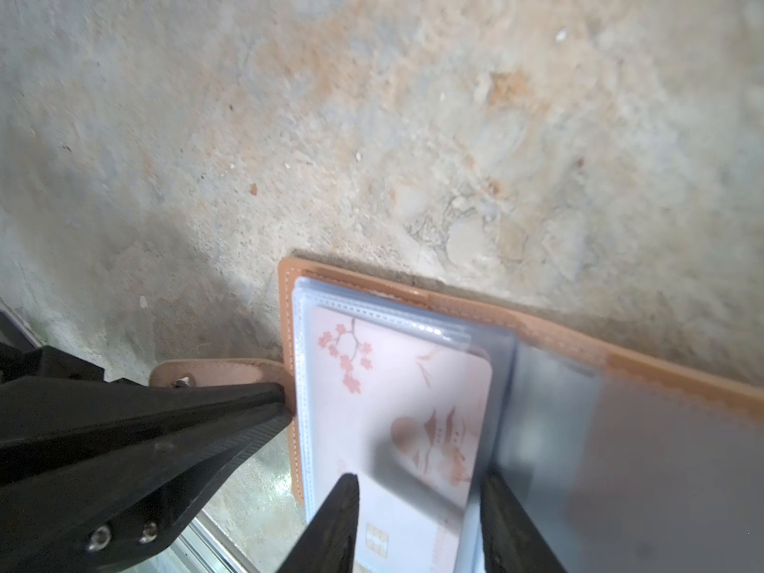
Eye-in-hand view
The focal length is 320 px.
- wrist-cam fingertip alignment to the pink card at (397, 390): 6 mm to the left, then 23 mm up.
- the pink card forward distance from tips along the tool axis: 13 mm.
